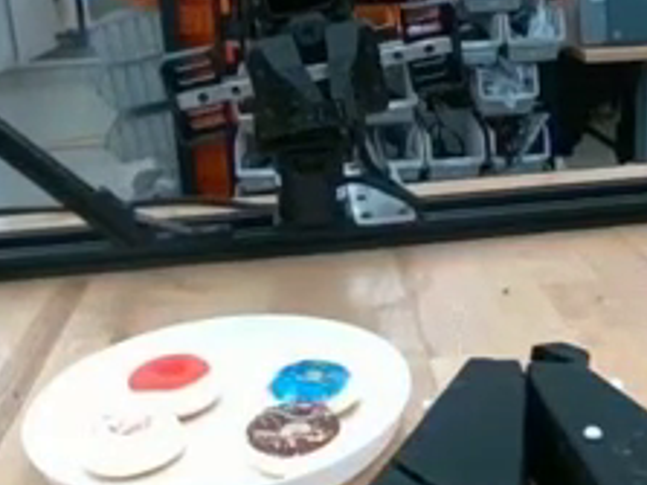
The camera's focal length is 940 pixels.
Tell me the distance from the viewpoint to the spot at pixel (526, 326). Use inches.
approximately 23.2 in
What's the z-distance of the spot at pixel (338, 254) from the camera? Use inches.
approximately 29.6 in
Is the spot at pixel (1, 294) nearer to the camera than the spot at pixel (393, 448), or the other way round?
the spot at pixel (393, 448)
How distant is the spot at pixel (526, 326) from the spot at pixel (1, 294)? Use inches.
approximately 15.6 in
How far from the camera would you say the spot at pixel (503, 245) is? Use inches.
approximately 29.1 in
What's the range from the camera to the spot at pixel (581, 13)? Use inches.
approximately 84.7 in
